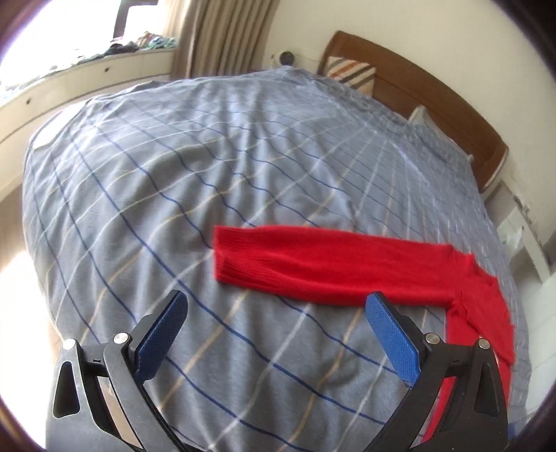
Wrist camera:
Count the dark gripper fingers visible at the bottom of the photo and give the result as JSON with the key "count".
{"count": 2}

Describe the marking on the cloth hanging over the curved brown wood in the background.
checked or striped pattern

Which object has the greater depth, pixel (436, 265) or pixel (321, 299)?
pixel (436, 265)

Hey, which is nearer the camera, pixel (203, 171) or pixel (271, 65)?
pixel (203, 171)

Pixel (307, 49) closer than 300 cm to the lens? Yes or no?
Yes.

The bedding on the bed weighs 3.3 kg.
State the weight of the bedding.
3.3 kg

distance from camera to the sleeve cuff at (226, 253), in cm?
17.9

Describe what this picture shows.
A gripper's two dark fingers are over a bed with greyish-blue bedding, where a red garment lies with one long part stretched out to the left.

